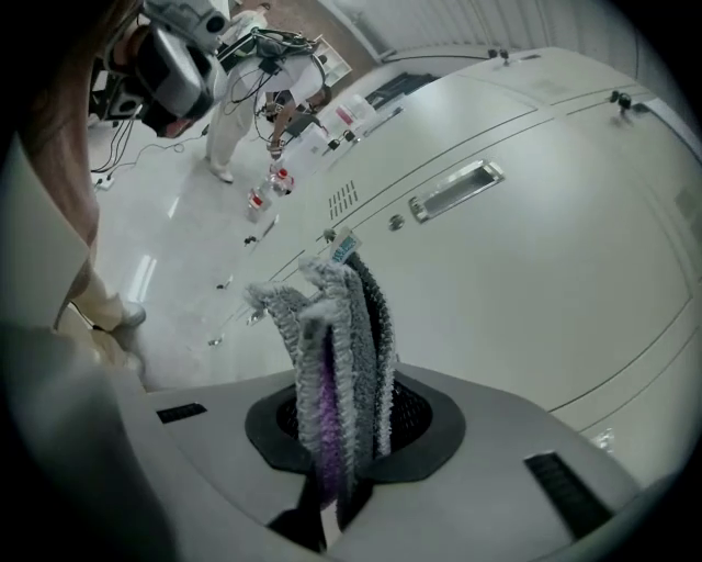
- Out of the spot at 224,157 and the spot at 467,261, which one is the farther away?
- The spot at 224,157
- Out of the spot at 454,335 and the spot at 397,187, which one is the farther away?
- The spot at 397,187
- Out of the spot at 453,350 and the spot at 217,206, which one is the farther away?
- The spot at 217,206
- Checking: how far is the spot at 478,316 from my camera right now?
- 115 mm
